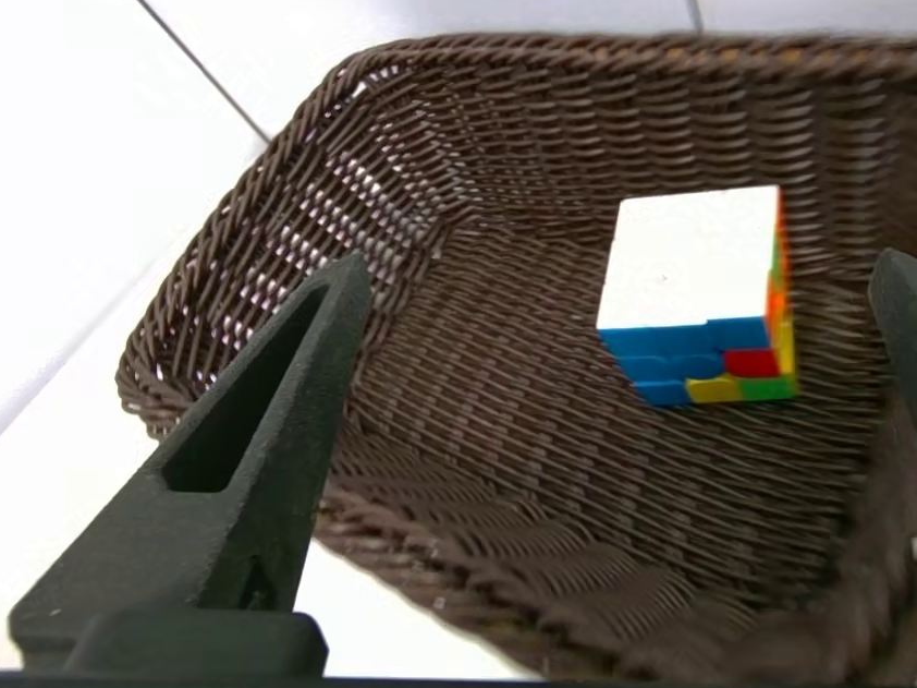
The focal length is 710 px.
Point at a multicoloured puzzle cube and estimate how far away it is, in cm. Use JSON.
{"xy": [698, 279], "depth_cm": 23.0}
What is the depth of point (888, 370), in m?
0.255
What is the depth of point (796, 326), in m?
0.280
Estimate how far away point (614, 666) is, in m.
0.147
